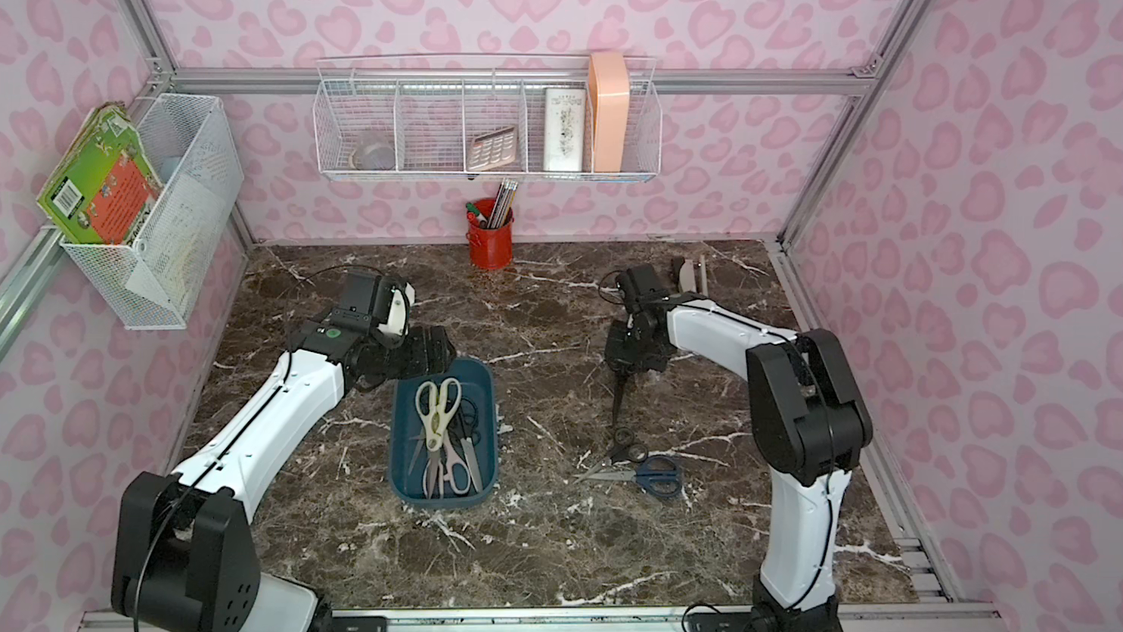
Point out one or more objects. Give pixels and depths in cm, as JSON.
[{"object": "small pink calculator", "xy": [491, 150], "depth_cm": 96.1}, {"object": "pink box on shelf", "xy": [609, 86], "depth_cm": 82.6}, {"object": "clear tape roll", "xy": [370, 157], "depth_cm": 94.5}, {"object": "white card pack", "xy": [564, 109], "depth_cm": 93.4}, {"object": "blue handled scissors", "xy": [625, 461], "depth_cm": 91.8}, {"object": "red pen cup", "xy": [488, 249], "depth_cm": 117.4}]
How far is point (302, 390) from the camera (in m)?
0.544
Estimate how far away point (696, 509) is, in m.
0.867
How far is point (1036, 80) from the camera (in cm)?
71.7
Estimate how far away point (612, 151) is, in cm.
90.8
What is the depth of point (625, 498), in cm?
87.9
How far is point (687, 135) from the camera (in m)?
1.082
